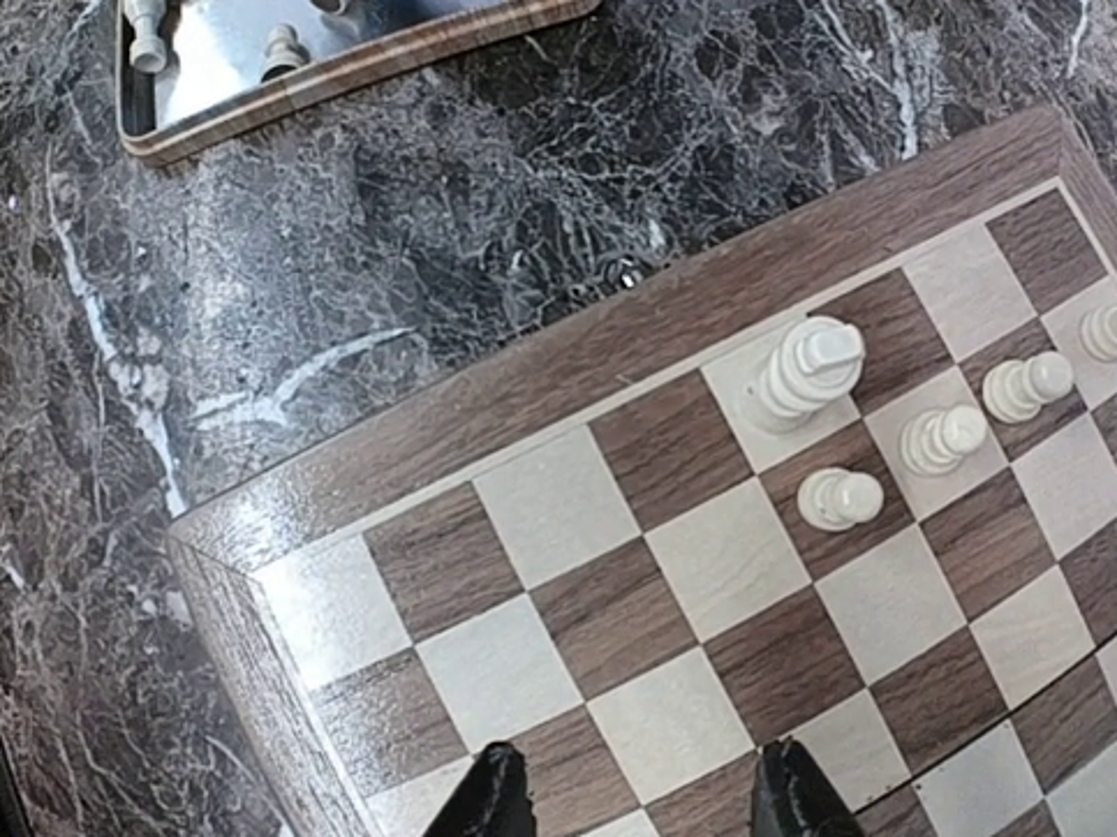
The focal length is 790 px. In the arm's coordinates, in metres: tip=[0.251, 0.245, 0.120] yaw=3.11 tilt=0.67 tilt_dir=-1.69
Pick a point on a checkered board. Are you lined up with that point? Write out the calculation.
Checkered board: at (616, 604)
Where the gripper would land, going straight down: (621, 679)
Gap right in the image ≈ -0.002 m
Gap up in the image ≈ 0.018 m
Image right, in the arm's axes = (cos(yaw), sin(yaw)) = (cos(3.11), sin(3.11)) = (-1.000, 0.032)
Image up, in the arm's axes = (-sin(yaw), cos(yaw)) = (-0.032, -1.000)
Move = gap right × image right + gap up × image up = -0.002 × (-1.000, 0.032) + 0.018 × (-0.032, -1.000) = (0.001, -0.018) m
New position = tip + move = (0.251, 0.245) + (0.001, -0.018) = (0.252, 0.227) m
Distance to move = √(0.001² + (-0.018)²) = 0.018 m
Lined up (within 0.02 m)? 0.018 < 0.02, so yes
